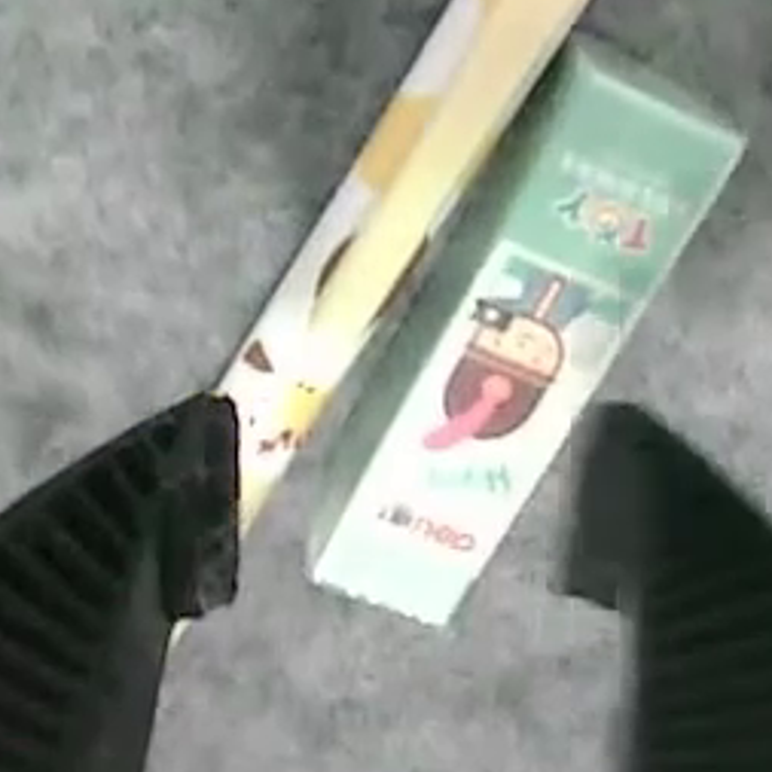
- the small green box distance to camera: 123 mm
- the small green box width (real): 20 mm
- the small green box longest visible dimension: 59 mm
